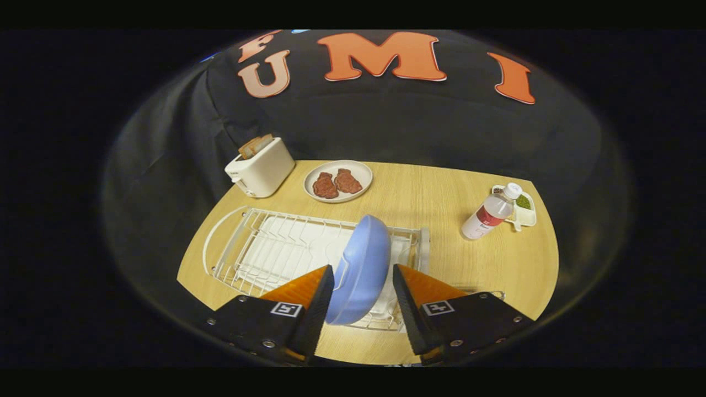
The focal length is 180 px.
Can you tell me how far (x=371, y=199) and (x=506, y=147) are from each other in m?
0.481

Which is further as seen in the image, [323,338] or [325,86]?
[325,86]

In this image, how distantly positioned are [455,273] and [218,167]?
3.655 ft

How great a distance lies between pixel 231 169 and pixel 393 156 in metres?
0.518

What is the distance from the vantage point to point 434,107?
39.0 centimetres

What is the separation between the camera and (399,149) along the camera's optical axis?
0.557 meters

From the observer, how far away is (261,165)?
0.448 metres

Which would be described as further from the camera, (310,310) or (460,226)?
(460,226)

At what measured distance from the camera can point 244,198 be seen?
531 mm

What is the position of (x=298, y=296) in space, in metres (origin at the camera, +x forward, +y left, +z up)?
(0.094, 0.037, -0.064)

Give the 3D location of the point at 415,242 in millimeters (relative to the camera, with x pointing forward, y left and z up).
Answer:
(361, -121, -88)

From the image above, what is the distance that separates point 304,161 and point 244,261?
42.5cm

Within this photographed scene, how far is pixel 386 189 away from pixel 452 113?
1.032 feet

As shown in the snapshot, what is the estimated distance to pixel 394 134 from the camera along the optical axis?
51.6 centimetres

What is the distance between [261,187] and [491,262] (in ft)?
2.110

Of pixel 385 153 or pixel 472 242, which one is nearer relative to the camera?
pixel 472 242

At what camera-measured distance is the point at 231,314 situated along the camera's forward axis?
0.185 ft

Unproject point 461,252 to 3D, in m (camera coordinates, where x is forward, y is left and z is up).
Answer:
(0.336, -0.227, -0.118)

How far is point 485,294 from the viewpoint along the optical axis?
71 millimetres

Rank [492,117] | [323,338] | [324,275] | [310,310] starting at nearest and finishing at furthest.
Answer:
[310,310] → [324,275] → [323,338] → [492,117]

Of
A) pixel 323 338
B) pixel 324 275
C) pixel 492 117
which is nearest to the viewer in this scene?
pixel 324 275

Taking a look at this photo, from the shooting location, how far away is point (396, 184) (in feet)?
1.557

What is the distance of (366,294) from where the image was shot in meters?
0.145
